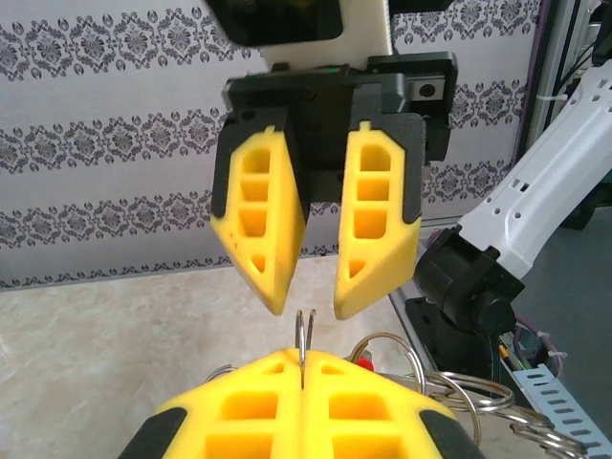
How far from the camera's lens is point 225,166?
5.45 inches

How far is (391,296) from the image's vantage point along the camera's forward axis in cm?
52.4

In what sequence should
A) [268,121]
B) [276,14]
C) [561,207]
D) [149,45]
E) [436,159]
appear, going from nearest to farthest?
[276,14]
[268,121]
[436,159]
[561,207]
[149,45]

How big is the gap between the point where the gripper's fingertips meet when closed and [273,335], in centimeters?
40.0

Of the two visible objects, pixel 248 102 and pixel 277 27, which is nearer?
pixel 277 27

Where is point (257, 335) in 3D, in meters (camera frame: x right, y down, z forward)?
(-0.054, 0.131, 0.482)

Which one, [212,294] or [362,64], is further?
[212,294]

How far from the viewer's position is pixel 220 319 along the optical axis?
0.512 metres

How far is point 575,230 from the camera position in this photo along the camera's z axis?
62.8cm

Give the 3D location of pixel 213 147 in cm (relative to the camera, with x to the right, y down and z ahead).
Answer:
(-13.7, -13.6, 60.2)

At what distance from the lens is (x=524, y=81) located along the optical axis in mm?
593

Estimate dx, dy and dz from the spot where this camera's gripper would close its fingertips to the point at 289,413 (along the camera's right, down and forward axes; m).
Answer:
(-0.003, -0.004, -0.031)

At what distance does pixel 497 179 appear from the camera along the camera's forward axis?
67.2 centimetres

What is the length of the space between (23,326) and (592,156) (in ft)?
2.292

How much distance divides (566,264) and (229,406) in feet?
2.079

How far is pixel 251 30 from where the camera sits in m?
0.128

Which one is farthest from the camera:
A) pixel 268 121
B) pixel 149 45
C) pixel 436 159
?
pixel 149 45

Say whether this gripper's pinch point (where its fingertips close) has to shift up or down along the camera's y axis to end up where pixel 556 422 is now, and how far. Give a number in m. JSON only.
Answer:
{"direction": "down", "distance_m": 0.144}

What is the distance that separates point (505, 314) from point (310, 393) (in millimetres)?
325

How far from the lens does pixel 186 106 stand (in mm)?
568

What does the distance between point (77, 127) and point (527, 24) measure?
69.4 cm

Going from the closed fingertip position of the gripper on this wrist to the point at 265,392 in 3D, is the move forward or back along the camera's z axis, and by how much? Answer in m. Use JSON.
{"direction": "back", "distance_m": 0.023}

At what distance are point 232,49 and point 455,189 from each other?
0.442 meters

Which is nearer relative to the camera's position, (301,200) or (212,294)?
(301,200)

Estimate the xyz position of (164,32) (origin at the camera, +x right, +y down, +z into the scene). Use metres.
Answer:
(-0.187, -0.278, 0.517)

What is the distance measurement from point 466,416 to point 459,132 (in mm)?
448

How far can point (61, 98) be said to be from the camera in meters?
0.548
